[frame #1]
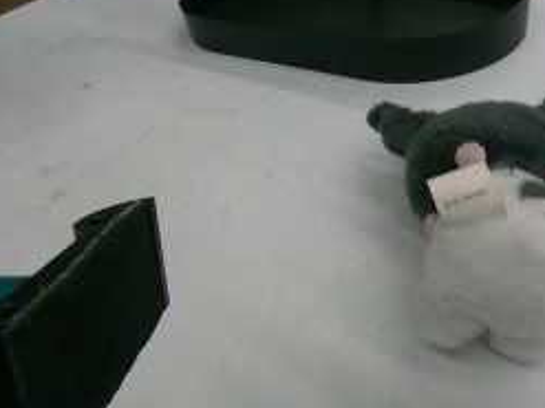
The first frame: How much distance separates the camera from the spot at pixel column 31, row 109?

Roughly 39.0 centimeters from the viewpoint.

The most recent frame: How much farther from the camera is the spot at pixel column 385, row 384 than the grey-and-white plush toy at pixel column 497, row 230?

Roughly 3.2 centimeters.

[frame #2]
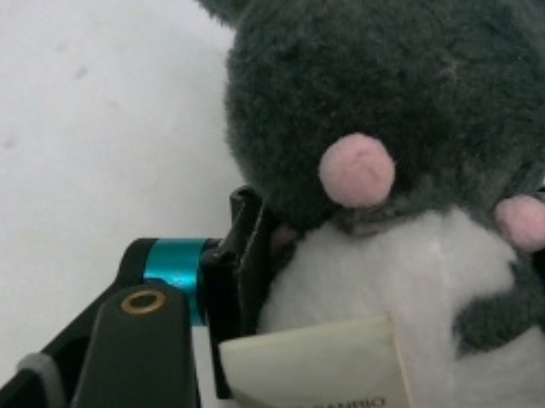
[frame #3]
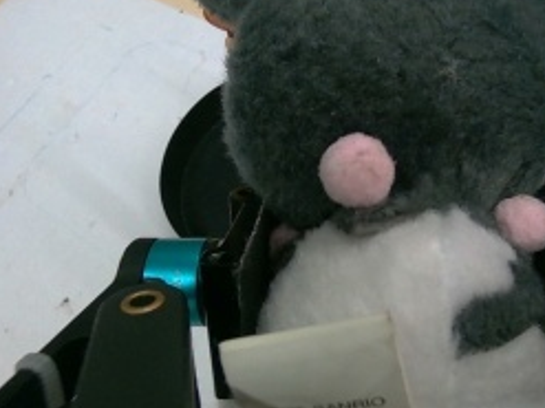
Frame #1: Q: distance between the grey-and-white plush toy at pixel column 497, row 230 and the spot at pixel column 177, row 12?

I'd say 44.4 centimeters.

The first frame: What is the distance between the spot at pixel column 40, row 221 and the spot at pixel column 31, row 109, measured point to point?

The distance is about 15.2 centimeters.

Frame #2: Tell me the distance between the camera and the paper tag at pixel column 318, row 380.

I'd estimate 6.2 centimeters.

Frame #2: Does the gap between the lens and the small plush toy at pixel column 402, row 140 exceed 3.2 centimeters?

yes

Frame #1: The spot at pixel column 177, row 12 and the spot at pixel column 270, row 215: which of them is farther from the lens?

The spot at pixel column 177, row 12 sits farther back.

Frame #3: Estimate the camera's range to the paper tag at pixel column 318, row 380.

Depth: 6.2 centimeters.

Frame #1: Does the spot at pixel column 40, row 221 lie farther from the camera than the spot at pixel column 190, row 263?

yes

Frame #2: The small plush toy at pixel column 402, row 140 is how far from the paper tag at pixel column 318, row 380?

Estimated: 3.5 centimeters.

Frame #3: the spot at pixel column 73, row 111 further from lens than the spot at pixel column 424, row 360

yes

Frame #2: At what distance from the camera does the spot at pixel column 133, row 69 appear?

It's 17.0 centimeters away.

